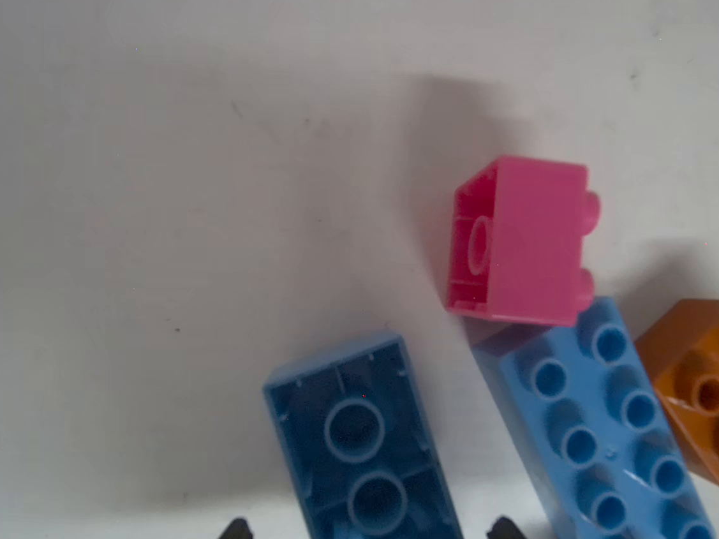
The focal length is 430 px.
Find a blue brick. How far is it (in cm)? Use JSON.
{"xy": [342, 400], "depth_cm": 9.5}
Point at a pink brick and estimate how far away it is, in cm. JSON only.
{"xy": [526, 206], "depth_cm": 8.8}
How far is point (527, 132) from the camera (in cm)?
11.9
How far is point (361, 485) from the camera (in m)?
0.096
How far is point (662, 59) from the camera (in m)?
0.123
